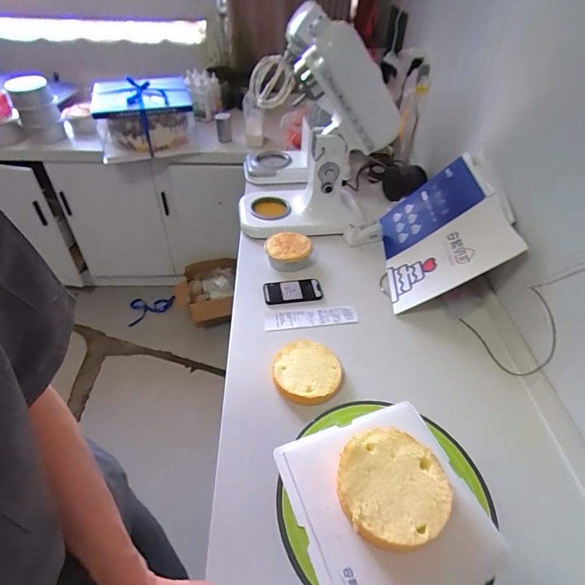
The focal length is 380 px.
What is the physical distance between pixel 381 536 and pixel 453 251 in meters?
0.69

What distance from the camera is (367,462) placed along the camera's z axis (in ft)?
1.67

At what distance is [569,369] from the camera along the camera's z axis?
729 millimetres

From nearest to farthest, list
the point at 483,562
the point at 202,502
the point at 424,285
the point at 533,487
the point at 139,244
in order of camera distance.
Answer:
1. the point at 483,562
2. the point at 533,487
3. the point at 424,285
4. the point at 202,502
5. the point at 139,244

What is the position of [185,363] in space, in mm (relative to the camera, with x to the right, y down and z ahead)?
(-494, 328, 1759)

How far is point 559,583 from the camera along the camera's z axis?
63.8 centimetres

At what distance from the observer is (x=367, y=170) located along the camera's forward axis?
1.45 meters

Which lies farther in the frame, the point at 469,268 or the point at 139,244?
the point at 139,244

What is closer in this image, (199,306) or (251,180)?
(251,180)

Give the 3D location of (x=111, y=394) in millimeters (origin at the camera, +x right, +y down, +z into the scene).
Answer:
(-839, 475, 1772)

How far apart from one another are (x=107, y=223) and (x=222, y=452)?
140.6 centimetres

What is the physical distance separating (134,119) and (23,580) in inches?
57.92

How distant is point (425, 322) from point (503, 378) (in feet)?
0.69

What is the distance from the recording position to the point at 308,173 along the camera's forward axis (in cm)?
134.6

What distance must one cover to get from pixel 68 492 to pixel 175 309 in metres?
1.66

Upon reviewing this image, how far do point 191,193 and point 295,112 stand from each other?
1.803 ft

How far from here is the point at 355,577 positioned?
1.457 ft

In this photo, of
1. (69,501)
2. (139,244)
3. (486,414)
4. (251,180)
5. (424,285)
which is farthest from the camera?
(139,244)

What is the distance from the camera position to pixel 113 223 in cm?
174.4

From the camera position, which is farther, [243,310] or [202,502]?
[202,502]

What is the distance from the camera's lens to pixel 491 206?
35.15 inches

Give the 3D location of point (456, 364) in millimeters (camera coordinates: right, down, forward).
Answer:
(381, 167, 888)

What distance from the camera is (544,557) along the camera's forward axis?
67.0 cm
